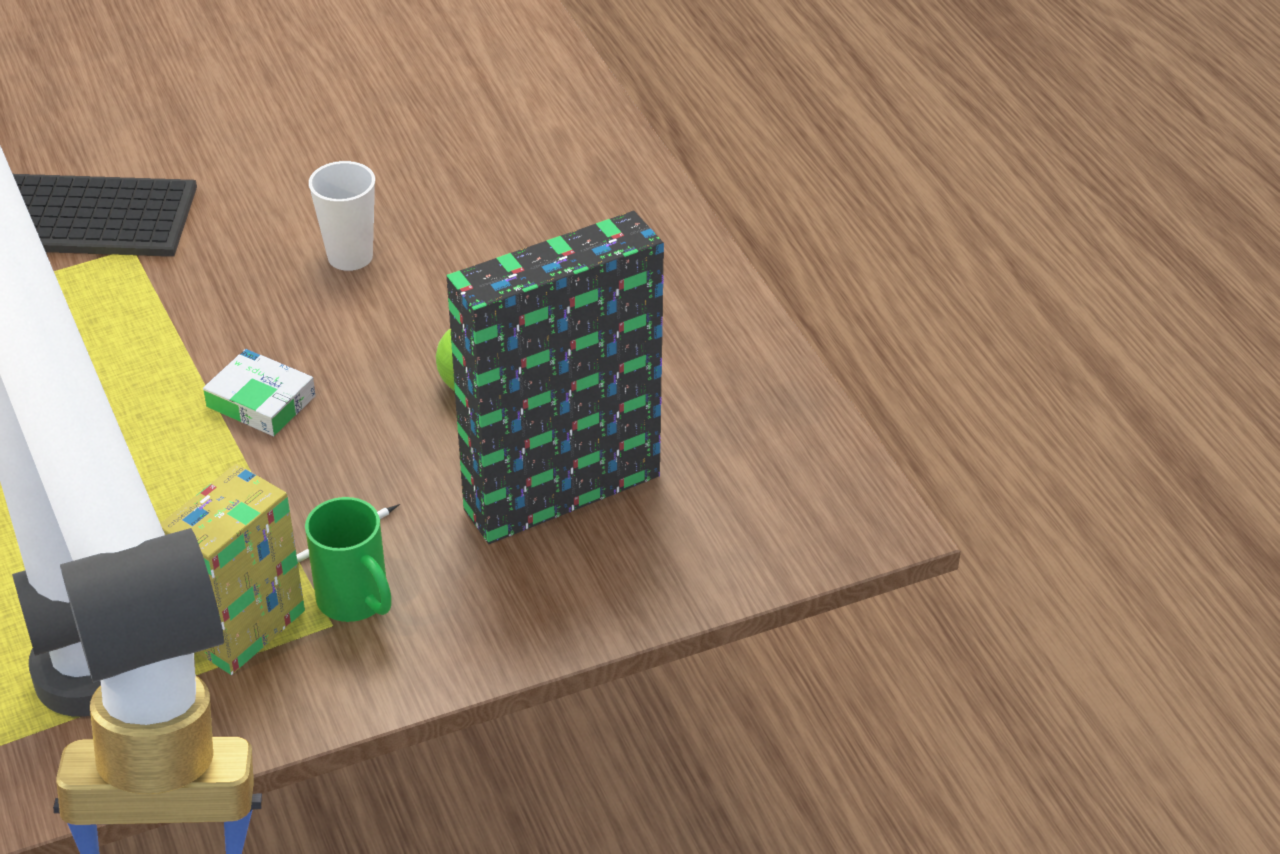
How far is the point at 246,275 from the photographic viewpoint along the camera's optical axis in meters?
2.388

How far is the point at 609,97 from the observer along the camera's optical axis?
104.09 inches

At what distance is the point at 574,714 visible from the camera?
9.523 feet

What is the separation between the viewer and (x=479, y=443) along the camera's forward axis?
2001 millimetres

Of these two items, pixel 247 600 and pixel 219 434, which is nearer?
pixel 247 600

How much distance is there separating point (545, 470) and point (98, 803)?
77.9 centimetres

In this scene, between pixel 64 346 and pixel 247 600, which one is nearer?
pixel 64 346

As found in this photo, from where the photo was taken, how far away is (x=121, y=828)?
185.8 cm

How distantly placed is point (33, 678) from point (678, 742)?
113.8cm

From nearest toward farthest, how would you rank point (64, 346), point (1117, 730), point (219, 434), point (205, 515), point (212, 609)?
point (212, 609)
point (64, 346)
point (205, 515)
point (219, 434)
point (1117, 730)

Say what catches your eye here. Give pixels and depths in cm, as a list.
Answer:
- cup [345, 212]: 232.8 cm

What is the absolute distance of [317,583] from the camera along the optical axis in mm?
1996

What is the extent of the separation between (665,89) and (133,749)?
2.812m

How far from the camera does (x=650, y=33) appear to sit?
4.122 m

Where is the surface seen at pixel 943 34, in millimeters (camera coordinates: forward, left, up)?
(4125, -588, 760)

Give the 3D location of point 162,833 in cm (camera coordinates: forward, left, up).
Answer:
(275.6, 61.8, -52.6)

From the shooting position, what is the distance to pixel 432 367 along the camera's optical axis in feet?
7.472

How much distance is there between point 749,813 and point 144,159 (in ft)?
3.711
